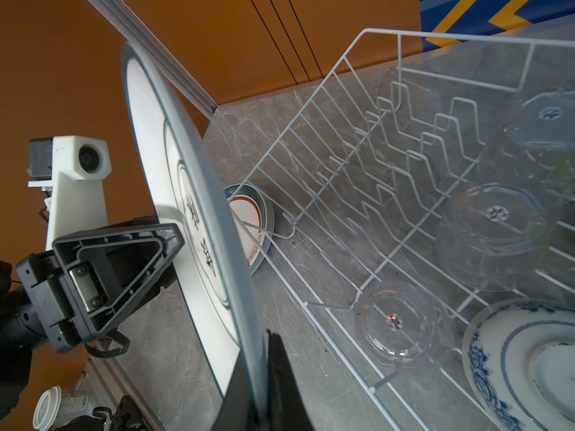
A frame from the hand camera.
Of the surface at 469,97 and the surface at 30,327, nearest the camera position is the surface at 30,327.
Of the surface at 264,45 and the surface at 377,140, the lower depth value goes to the surface at 377,140.
Relative to the camera, the surface at 139,41 sits at a depth of 59.4 cm.
In this image, the depth of the surface at 6,98 is roughly 42.2 cm.
Measured from the camera, the surface at 272,80 is 63.8 cm away.
